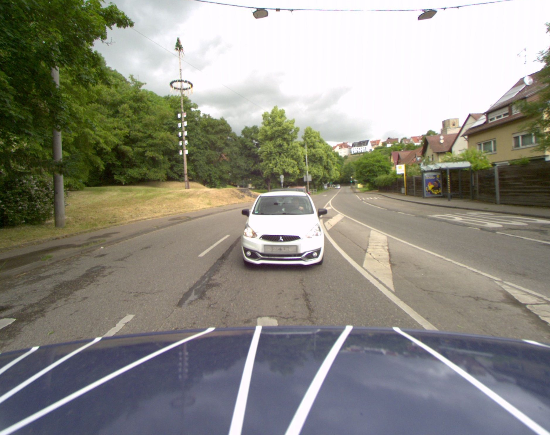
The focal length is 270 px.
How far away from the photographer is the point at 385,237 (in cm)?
890

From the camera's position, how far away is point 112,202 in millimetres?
17787

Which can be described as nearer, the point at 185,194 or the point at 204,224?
the point at 204,224

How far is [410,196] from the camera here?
1147 inches

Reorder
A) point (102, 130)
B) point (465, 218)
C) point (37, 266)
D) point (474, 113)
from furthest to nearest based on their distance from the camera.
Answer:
point (474, 113) > point (102, 130) > point (465, 218) > point (37, 266)

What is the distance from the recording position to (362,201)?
27119 millimetres

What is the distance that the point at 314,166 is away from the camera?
192 ft

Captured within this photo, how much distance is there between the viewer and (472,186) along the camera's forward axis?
18.7 m

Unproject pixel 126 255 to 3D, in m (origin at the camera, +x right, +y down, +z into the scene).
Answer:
(-4.00, 1.01, 7.04)

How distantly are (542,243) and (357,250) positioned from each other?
492 cm

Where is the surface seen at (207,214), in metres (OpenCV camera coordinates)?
(-4.28, -0.23, 16.58)

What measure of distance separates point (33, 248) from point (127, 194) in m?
17.0

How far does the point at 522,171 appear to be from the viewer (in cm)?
1347

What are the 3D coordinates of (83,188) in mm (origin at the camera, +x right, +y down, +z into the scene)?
(-18292, -2798, 24216)

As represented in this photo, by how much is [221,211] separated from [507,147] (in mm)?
27805

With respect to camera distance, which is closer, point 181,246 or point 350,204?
point 181,246

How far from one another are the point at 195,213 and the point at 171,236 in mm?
7508

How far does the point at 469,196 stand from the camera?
2007 cm

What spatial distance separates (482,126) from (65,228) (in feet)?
123

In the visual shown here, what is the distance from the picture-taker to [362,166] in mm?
49889

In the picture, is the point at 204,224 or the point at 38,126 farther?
the point at 204,224

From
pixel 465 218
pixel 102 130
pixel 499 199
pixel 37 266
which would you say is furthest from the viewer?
pixel 102 130

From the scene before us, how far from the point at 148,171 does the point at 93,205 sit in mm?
22529
